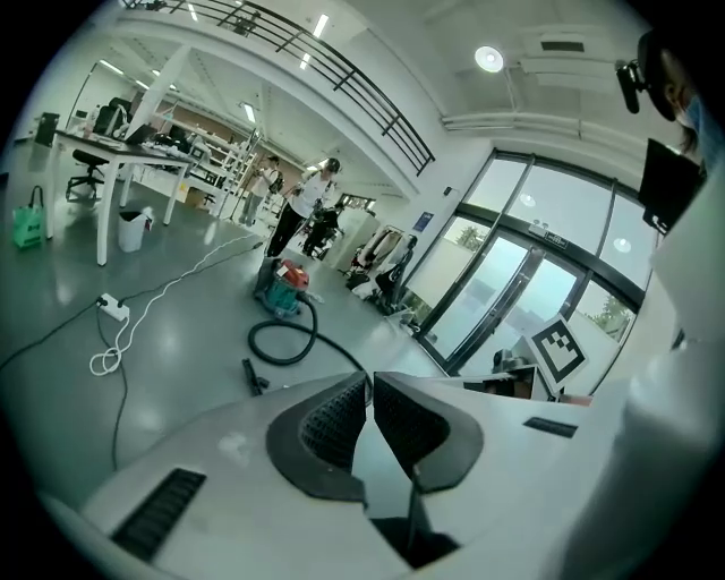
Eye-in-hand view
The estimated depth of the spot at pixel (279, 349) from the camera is 1.10 m.
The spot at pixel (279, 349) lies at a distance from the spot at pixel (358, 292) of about 2.28 m.
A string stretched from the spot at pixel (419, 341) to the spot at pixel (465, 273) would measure 1.48 m.
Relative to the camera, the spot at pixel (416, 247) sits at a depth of 3.39 m.
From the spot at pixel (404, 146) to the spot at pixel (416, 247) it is 2.33 m.
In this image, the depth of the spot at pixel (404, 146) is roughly 3.07 m.
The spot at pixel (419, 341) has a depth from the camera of 3.04 m.
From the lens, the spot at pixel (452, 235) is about 3.21 m away.
